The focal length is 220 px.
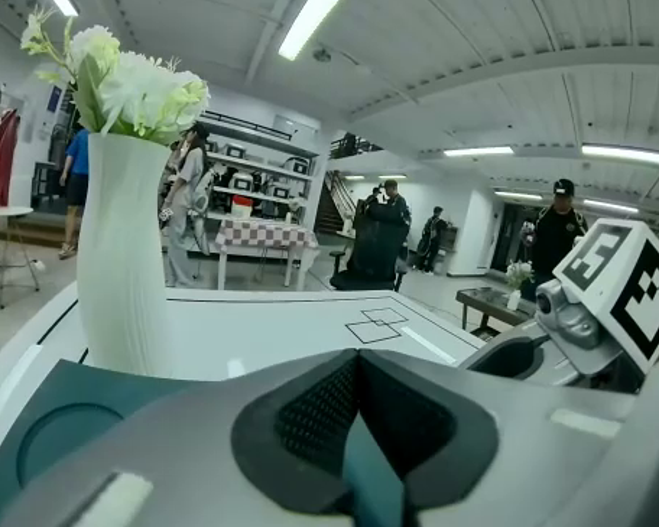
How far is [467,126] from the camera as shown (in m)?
2.703

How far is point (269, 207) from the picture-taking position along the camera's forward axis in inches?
135.78

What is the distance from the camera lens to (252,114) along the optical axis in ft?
20.800

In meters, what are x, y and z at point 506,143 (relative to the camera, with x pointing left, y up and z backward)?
(-3.065, 2.105, -2.720)

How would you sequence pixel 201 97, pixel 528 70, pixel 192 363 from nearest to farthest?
1. pixel 201 97
2. pixel 192 363
3. pixel 528 70

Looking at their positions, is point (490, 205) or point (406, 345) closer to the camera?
point (406, 345)

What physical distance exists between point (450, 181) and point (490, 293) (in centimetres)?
425.3

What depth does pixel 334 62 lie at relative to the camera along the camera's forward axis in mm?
2157

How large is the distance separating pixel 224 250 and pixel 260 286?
85.3cm

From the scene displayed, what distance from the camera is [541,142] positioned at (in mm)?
2196

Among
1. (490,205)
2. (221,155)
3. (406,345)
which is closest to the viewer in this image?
(406,345)

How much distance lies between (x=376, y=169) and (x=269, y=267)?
3736 millimetres

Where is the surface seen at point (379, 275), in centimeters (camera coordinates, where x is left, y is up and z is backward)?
(-46.2, -11.2, -199.0)

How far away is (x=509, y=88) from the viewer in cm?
152.8

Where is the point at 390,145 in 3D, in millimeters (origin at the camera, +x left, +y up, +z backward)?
(-1276, 2567, -4152)

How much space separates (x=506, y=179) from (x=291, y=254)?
5.611 meters

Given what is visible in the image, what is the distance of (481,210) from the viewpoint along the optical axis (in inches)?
179.57

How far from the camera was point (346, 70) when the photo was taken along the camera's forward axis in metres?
2.264

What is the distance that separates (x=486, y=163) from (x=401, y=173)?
86.06 inches

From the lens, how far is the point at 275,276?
2.928m

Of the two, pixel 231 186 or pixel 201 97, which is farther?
pixel 231 186

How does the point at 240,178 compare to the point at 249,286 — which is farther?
the point at 240,178

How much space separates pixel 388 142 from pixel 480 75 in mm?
2723
